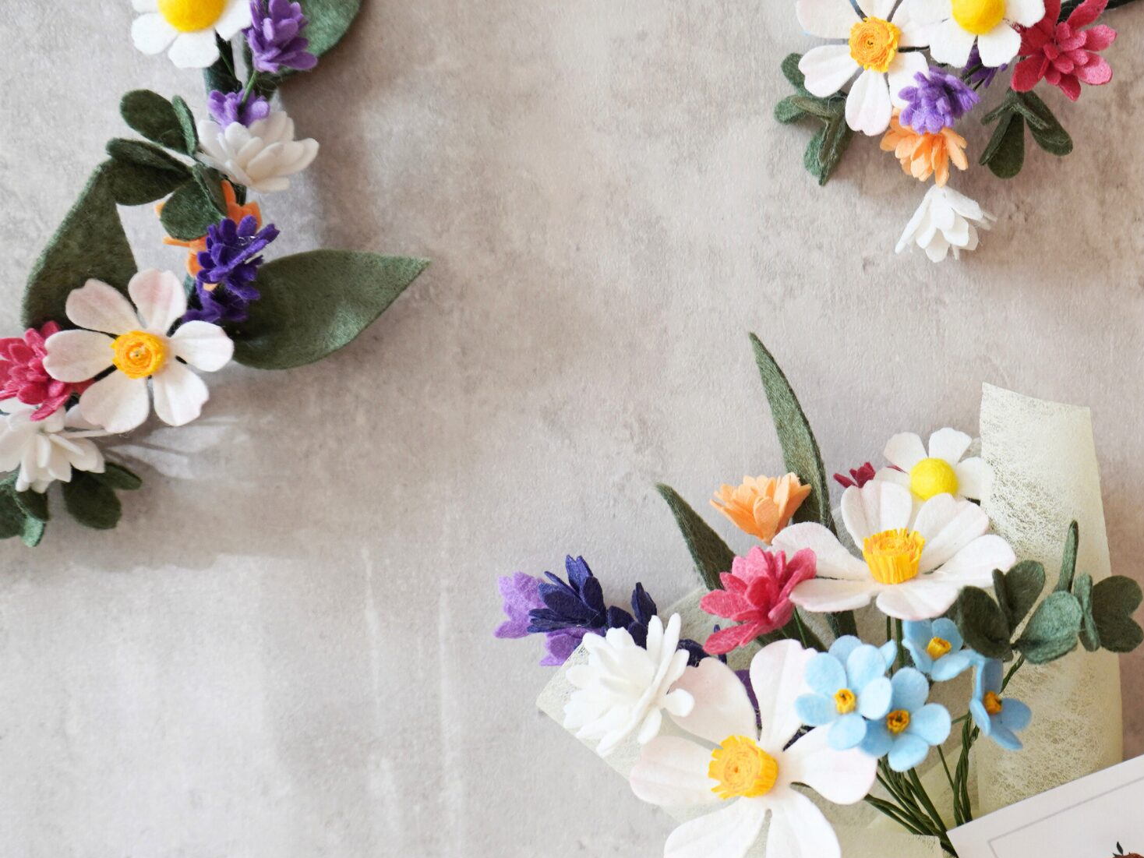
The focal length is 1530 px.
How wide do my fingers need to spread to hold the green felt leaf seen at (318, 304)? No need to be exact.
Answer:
21 mm
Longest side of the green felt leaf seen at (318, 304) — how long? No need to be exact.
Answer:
43 mm
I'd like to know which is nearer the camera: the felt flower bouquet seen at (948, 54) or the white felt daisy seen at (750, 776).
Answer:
the white felt daisy
